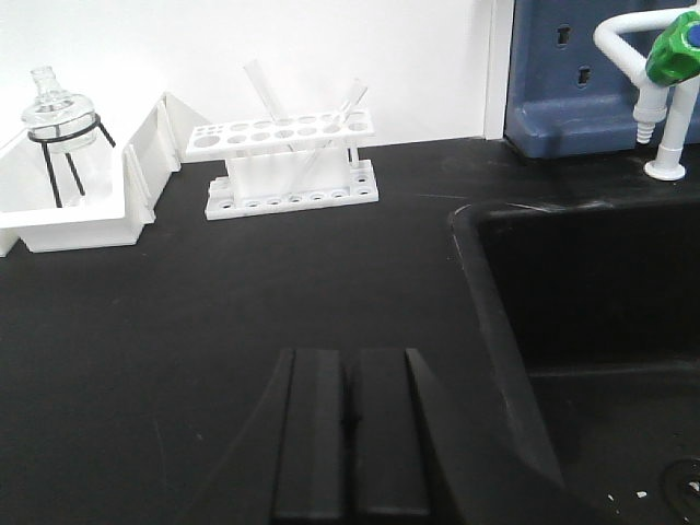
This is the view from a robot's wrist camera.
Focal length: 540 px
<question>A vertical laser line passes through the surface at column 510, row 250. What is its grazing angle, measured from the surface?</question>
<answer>Approx. 4°.</answer>
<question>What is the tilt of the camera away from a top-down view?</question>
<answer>Approx. 52°.</answer>
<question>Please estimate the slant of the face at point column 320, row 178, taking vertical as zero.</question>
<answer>Approx. 2°.</answer>
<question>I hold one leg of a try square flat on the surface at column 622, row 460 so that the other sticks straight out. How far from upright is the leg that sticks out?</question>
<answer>Approx. 2°.</answer>
